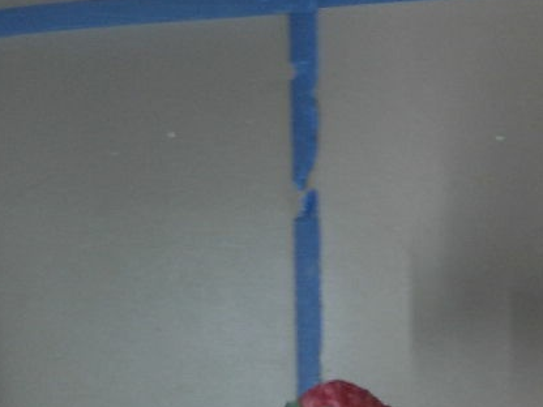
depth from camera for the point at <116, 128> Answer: Roughly 23.0cm from the viewpoint.
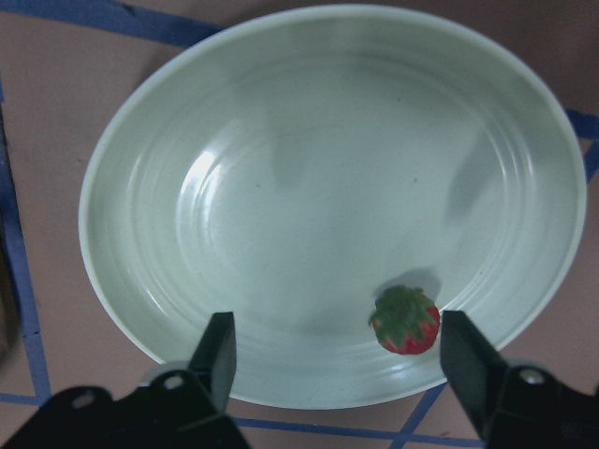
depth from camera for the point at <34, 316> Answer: Roughly 22.3cm from the viewpoint.
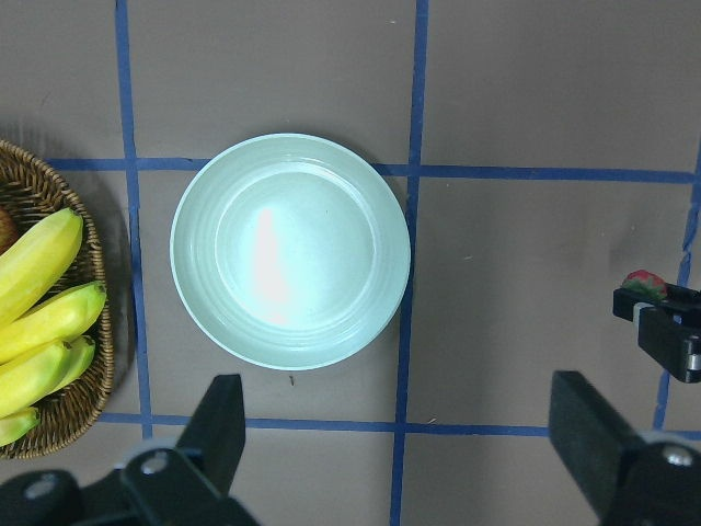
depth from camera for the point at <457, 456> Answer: Roughly 48.1cm from the viewpoint.
